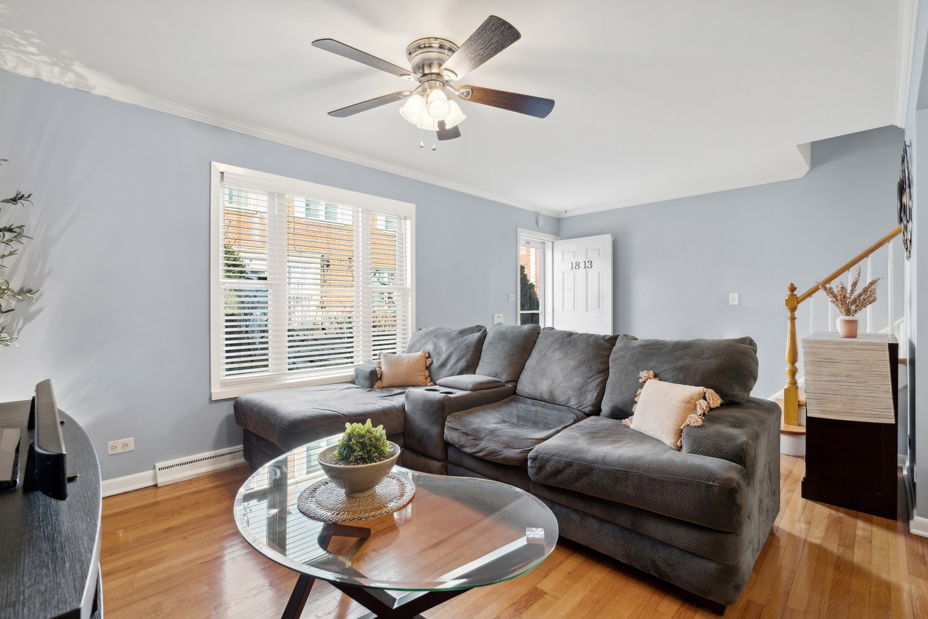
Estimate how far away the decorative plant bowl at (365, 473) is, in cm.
136.3
